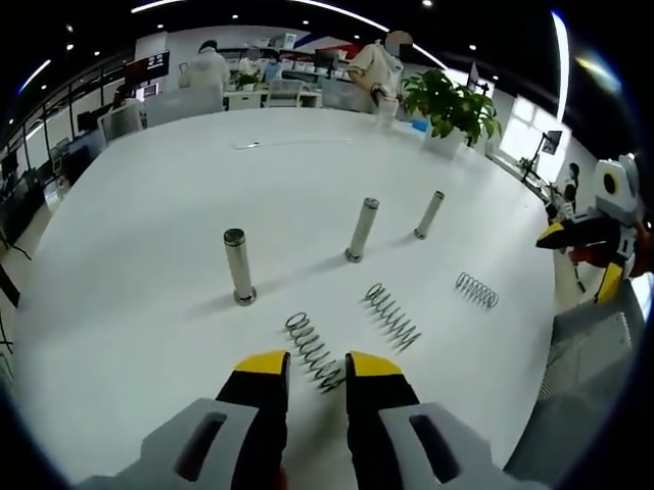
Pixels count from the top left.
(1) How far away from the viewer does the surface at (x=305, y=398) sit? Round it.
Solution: 0.11 metres.
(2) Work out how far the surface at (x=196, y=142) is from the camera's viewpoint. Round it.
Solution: 0.39 metres.
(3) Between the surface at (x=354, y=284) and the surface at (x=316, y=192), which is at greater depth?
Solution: The surface at (x=316, y=192).
